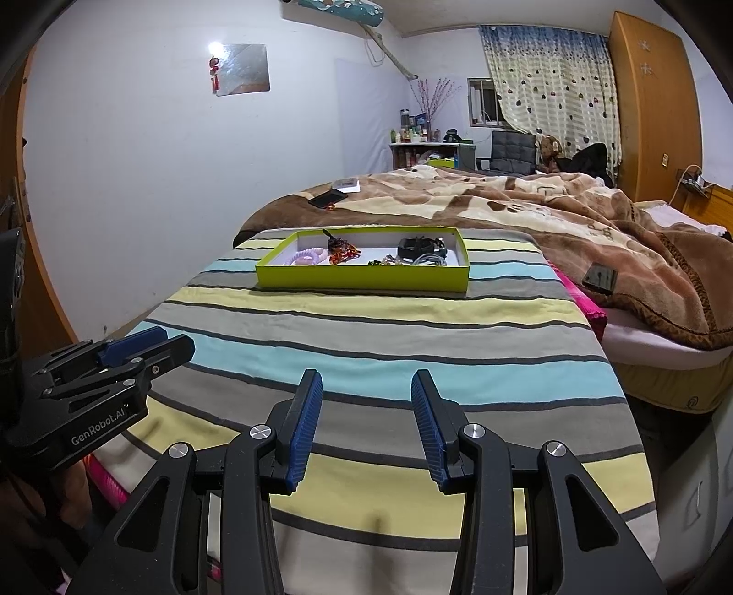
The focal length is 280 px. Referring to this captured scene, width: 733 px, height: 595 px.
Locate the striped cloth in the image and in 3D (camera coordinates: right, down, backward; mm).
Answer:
(367, 330), at (3, 22, -275)

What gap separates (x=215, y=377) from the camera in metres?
0.23

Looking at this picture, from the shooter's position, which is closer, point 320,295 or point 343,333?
point 343,333

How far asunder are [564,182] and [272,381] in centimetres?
151.2

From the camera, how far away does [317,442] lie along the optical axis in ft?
0.56

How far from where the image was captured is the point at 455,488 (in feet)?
0.22

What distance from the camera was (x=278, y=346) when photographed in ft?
0.86

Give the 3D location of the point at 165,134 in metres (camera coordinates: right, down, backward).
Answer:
(-1.064, -0.923, -1.006)

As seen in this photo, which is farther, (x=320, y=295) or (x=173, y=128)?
(x=173, y=128)

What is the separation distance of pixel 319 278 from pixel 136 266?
142.7 cm

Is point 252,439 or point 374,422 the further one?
point 374,422

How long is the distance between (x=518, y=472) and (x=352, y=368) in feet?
0.58

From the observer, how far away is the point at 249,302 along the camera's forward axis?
0.34 meters

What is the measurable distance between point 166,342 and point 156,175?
152.7 centimetres

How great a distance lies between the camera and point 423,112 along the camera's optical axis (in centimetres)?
239.8

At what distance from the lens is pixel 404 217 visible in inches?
31.57

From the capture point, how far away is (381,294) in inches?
13.03

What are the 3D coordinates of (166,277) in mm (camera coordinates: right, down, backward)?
(-1120, -172, -1304)
